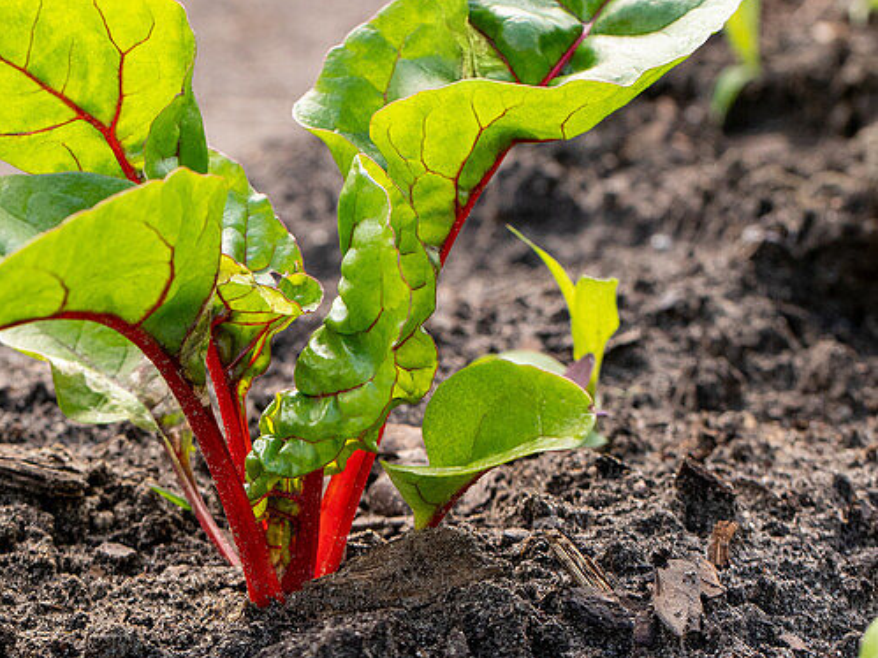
Tell me the actual length of the red stem near [361, 461].
a: 0.08 m
b: 0.18 m
c: 0.12 m
d: 0.27 m
c
What's the range from the camera to the green leaf near [23, 266]?
a: 0.38 m
b: 0.54 m
c: 0.77 m
d: 1.10 m
b
